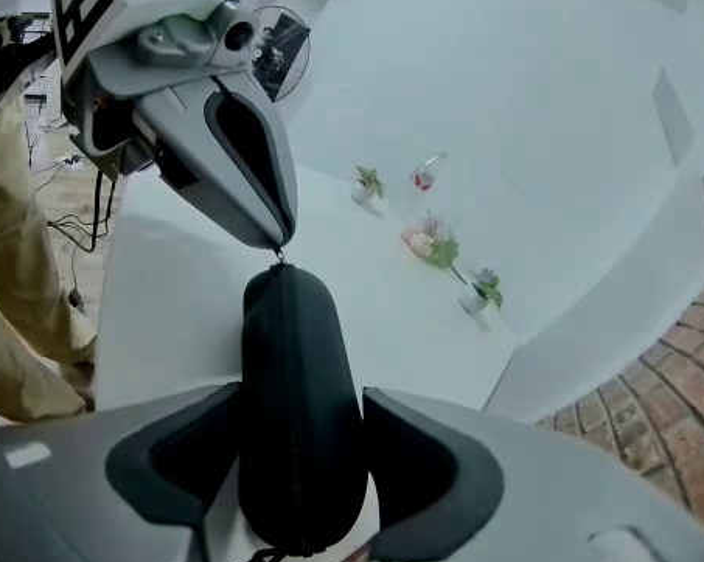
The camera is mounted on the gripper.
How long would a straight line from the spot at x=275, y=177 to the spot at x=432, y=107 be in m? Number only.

0.742

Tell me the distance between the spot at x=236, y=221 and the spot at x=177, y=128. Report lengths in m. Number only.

0.047

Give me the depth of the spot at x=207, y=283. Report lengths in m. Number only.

0.169

